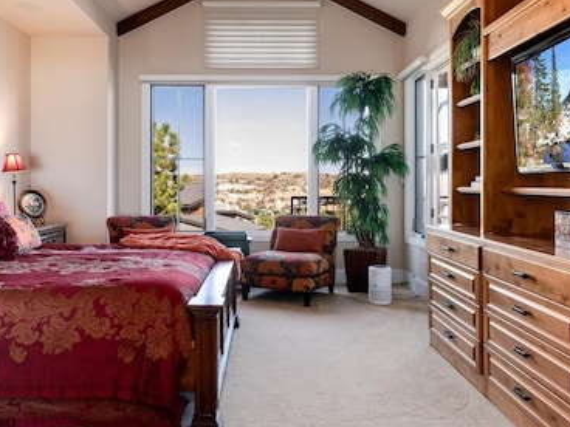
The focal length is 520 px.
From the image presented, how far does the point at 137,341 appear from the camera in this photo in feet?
7.64

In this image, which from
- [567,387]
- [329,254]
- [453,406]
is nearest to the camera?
[567,387]

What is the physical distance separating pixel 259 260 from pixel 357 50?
2776 mm

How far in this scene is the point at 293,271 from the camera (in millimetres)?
4982

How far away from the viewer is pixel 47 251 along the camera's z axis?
143 inches

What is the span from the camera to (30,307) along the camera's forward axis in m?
2.32

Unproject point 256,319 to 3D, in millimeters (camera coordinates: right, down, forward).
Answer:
(-247, 888, 4458)

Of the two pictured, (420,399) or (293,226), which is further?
(293,226)

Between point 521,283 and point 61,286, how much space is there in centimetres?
211

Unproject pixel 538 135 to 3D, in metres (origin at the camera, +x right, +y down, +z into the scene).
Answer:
(1.36, -0.42, 2.85)

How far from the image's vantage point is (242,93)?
246 inches

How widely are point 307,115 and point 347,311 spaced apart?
8.29 feet

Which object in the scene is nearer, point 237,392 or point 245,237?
point 237,392

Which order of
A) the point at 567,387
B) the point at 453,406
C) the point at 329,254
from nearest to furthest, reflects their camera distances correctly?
the point at 567,387
the point at 453,406
the point at 329,254

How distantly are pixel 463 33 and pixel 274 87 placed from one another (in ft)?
9.45

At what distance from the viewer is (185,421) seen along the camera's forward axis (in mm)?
2492

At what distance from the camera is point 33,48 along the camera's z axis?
5385 millimetres

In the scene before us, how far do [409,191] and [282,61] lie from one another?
2.09 meters

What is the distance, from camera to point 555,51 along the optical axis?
264 centimetres

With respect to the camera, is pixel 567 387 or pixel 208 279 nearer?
pixel 567 387

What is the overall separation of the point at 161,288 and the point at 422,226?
405 centimetres

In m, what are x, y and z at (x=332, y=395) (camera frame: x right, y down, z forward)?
(0.25, 0.98, 2.88)

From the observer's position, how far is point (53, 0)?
14.3 ft
